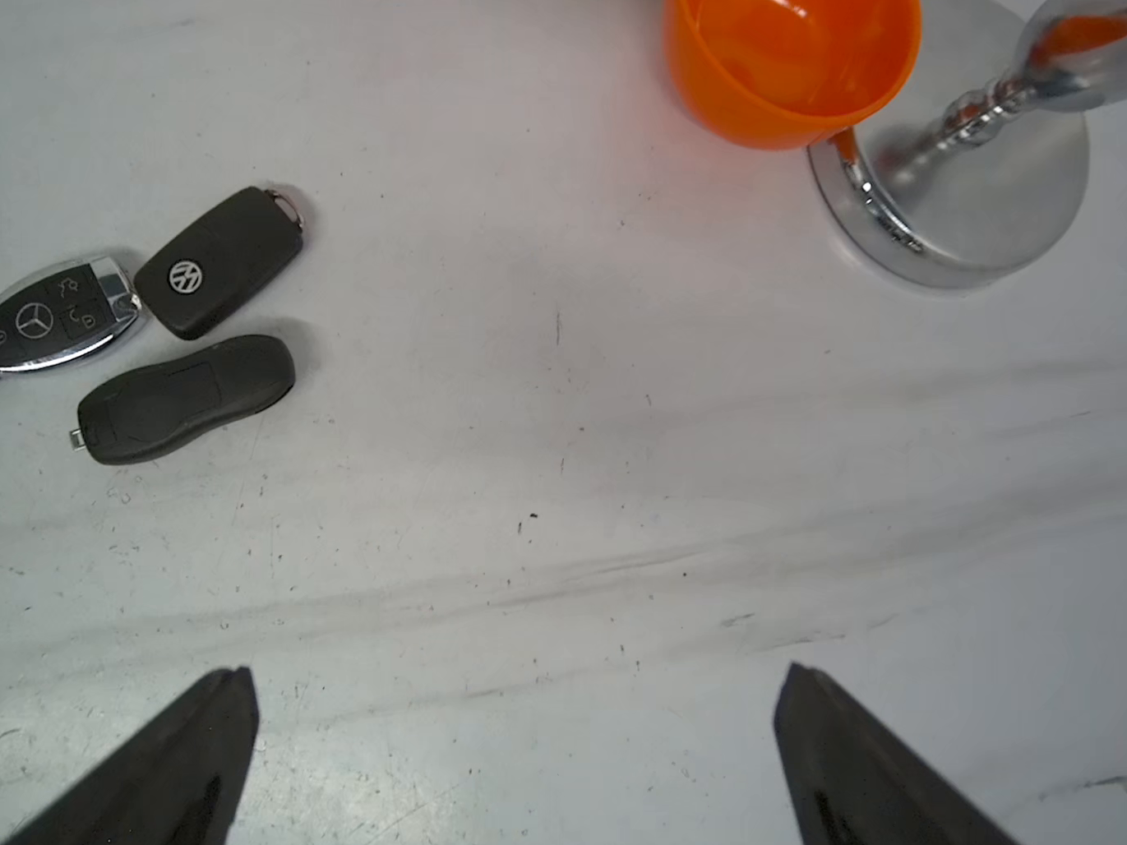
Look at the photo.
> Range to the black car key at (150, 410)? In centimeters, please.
23.4 centimetres
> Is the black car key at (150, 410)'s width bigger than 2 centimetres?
yep
